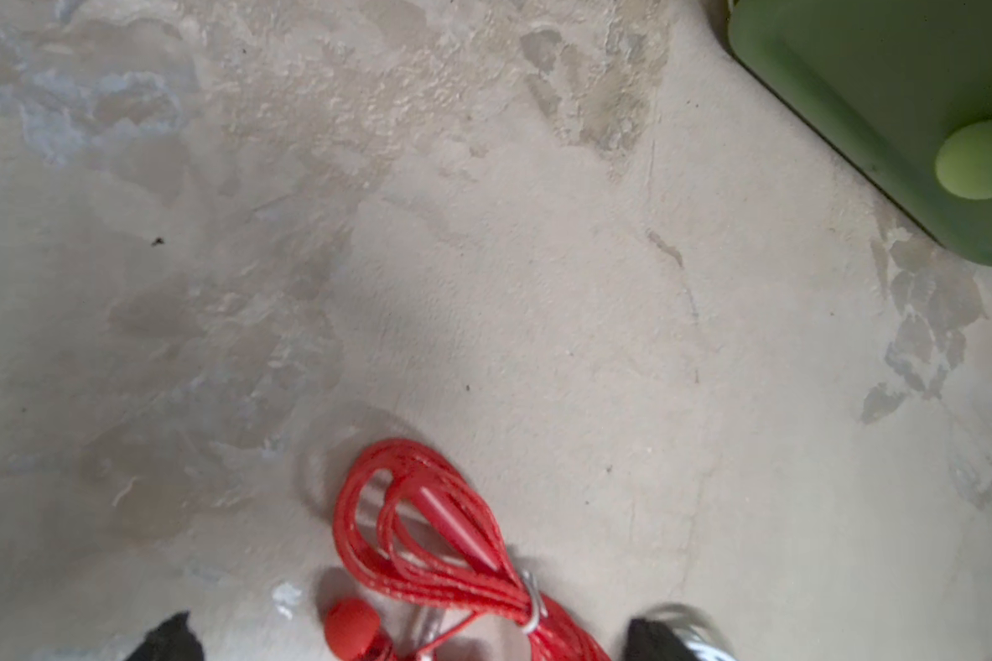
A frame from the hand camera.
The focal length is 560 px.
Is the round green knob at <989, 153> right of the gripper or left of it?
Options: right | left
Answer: right
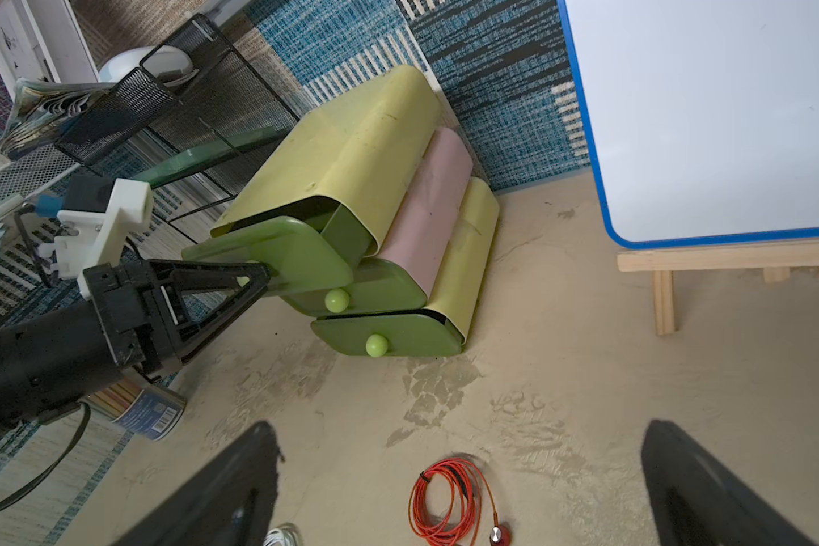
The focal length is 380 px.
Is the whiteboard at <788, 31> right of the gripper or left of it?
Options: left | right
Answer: right
